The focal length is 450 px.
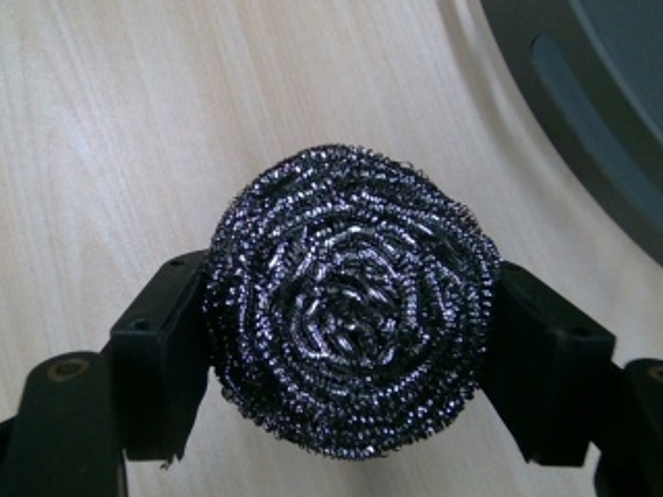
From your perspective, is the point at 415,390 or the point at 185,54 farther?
the point at 185,54

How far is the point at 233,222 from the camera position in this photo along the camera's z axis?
0.07m

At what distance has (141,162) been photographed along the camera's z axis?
16.0 centimetres

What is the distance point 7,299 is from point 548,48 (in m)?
0.21

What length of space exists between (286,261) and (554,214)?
0.437ft

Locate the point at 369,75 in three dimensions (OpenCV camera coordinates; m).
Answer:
(0.014, -0.063, 0.167)

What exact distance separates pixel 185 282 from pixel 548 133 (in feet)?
0.47

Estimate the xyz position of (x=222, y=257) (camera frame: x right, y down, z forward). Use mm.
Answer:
(-18, 2, 74)

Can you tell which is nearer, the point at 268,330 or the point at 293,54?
the point at 268,330

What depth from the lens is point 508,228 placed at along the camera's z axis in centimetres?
16.8

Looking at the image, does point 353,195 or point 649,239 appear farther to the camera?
point 649,239

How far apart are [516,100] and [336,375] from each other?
141 millimetres

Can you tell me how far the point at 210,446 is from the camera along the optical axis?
159 mm

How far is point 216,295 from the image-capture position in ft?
0.24

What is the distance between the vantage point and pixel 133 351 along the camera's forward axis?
6.3 cm

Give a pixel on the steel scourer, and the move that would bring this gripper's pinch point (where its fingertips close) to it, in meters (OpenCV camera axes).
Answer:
[353, 301], offset (0.004, 0.001, -0.046)

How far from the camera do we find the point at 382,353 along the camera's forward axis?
2.65 inches

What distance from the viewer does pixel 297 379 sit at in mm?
69
